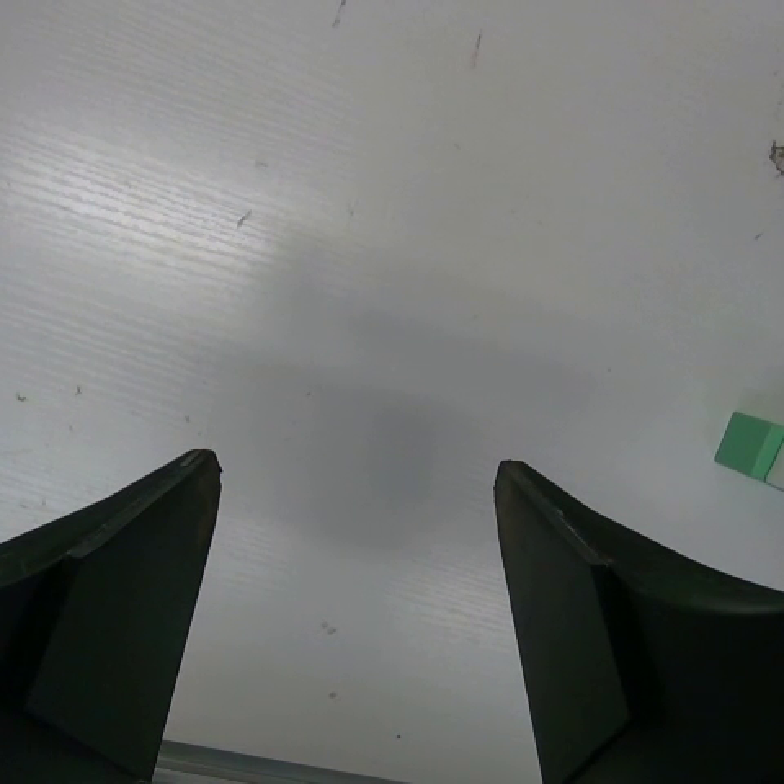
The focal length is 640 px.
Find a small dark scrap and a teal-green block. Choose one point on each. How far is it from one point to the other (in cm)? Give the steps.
Small dark scrap: at (779, 155), depth ≈ 32.4 cm
Teal-green block: at (750, 441), depth ≈ 33.2 cm
Offset in the image plane ≈ 14.7 cm
Depth offset = 33.2 - 32.4 = 0.8 cm
Distance = √(offset in the image plane² + depth offset²) = √(14.7² + 0.8²) = 14.7 cm
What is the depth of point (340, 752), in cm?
35.4
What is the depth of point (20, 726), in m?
0.07
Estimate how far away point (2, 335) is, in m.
0.29
